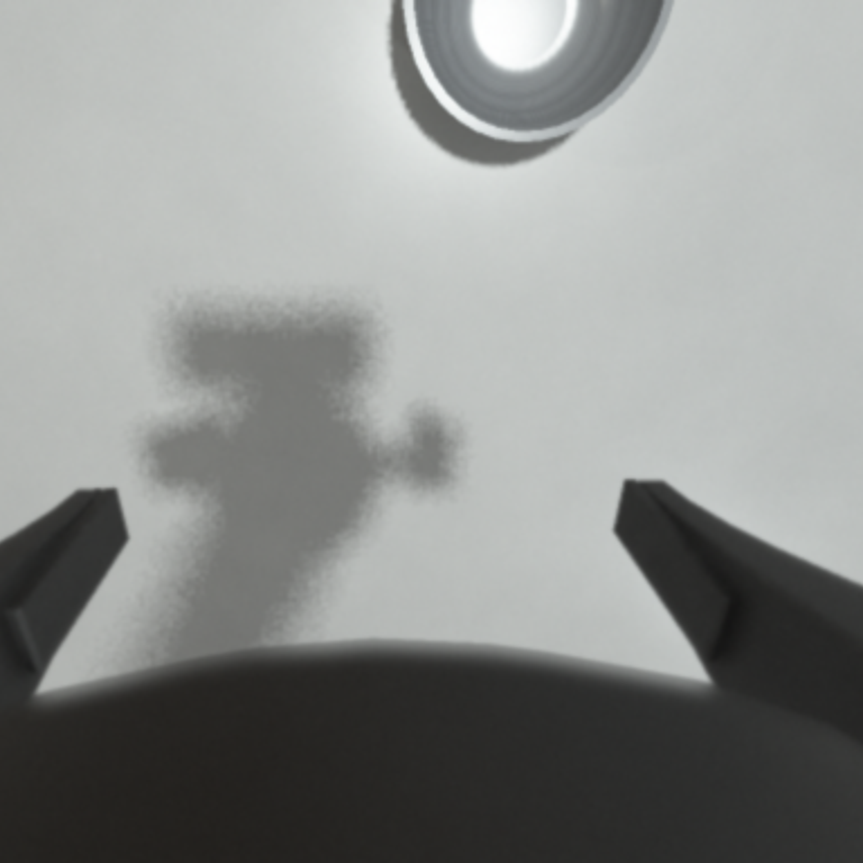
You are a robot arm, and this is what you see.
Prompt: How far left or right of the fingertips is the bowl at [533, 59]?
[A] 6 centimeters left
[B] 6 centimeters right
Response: B

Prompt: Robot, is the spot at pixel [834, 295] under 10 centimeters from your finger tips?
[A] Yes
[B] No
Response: B

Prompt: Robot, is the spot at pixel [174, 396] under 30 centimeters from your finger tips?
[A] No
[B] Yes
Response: B

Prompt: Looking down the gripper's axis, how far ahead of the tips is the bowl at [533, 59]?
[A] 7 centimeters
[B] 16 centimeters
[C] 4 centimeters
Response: B

